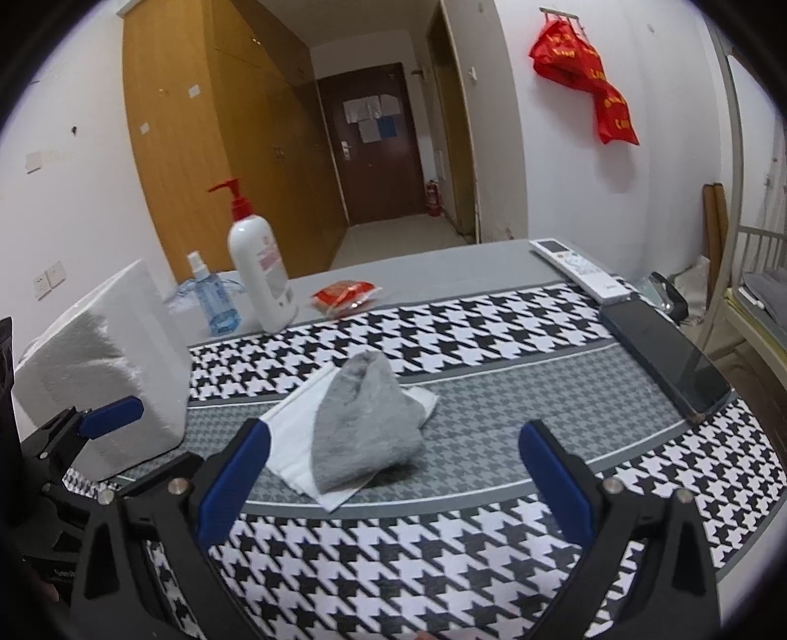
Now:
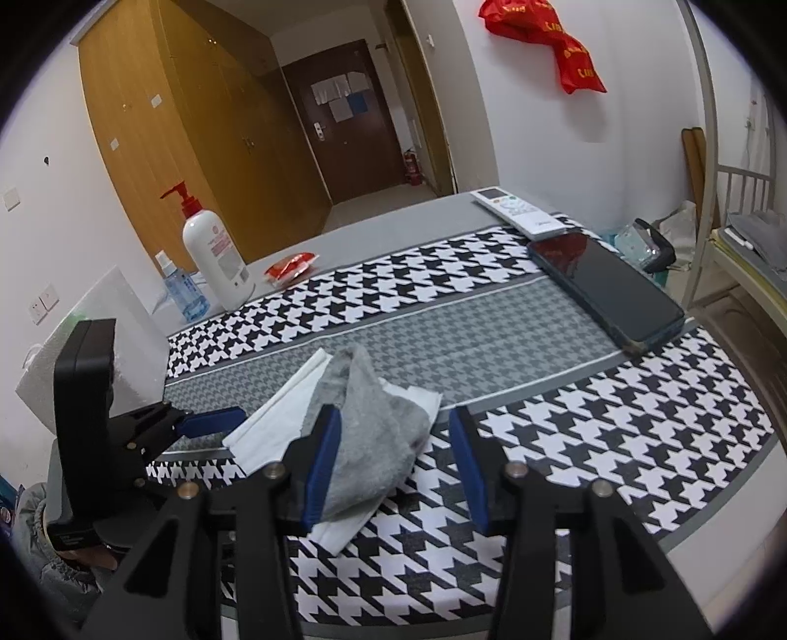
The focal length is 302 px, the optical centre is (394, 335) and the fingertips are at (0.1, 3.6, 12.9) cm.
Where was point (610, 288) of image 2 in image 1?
[674, 360]
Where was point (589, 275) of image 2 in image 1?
[656, 346]
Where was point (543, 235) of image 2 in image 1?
[612, 300]
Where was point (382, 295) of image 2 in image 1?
[461, 344]
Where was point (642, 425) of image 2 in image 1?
[702, 485]
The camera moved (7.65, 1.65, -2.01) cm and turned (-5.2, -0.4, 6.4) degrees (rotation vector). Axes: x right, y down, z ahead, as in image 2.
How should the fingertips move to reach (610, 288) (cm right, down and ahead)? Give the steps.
Same point in image 1: (674, 360)
Lens distortion: too large to triangulate
Depth ≈ 20.0 cm
Right of the camera ≈ 17.8 cm
Down from the camera ≈ -3.9 cm
From the fingertips = (right, down, depth) − fingertips = (17.8, -3.9, 20.0) − (0.1, 3.6, 12.9) = (17.7, -7.5, 7.1) cm
Between the fingers? no
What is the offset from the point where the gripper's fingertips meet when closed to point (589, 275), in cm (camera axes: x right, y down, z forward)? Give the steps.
Same point in image 1: (656, 346)
Lens distortion: too large to triangulate
Depth ≈ 21.8 cm
Right of the camera ≈ 16.9 cm
Down from the camera ≈ -5.1 cm
From the fingertips = (right, down, depth) − fingertips = (16.9, -5.1, 21.8) − (0.1, 3.6, 12.9) = (16.8, -8.7, 8.9) cm
Between the fingers? no
